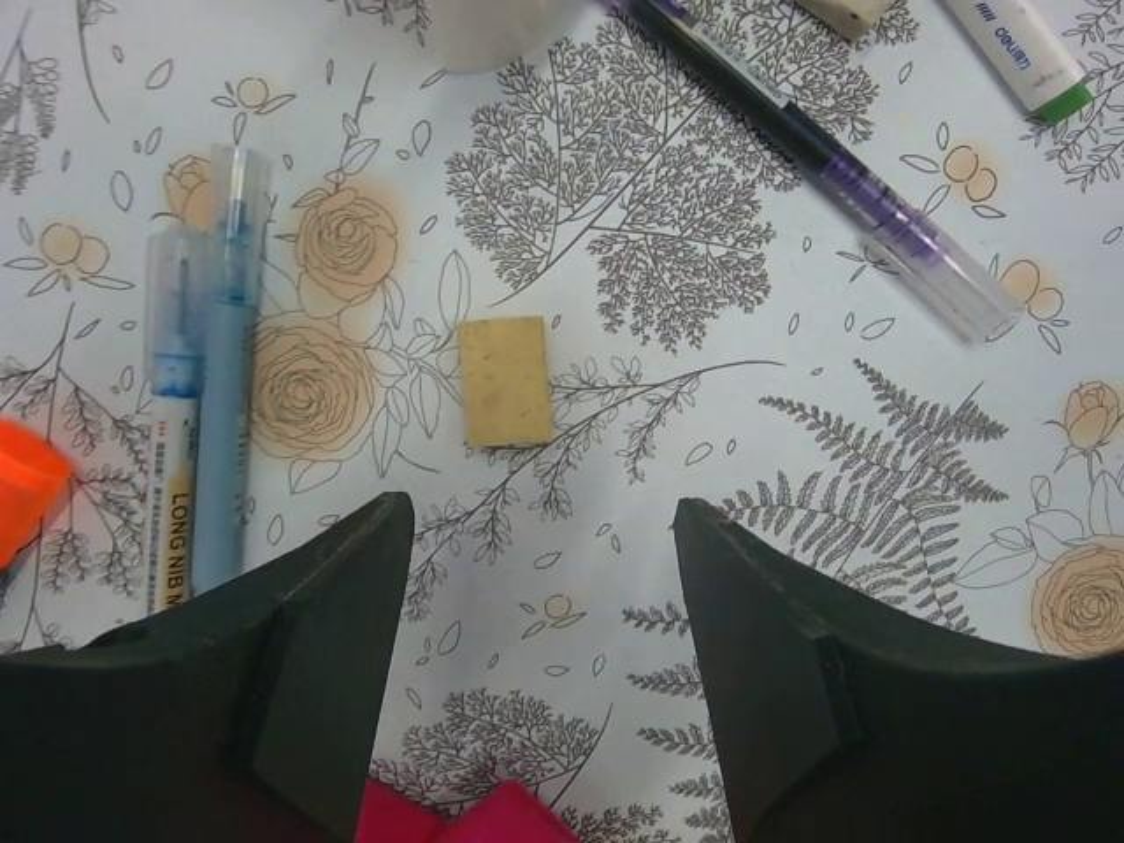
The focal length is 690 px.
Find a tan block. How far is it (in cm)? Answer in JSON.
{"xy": [504, 378], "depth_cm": 17.4}
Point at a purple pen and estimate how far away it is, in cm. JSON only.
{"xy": [843, 185], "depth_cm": 17.5}
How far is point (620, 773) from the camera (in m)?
0.204
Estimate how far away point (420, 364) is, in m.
0.185
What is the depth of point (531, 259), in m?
0.182
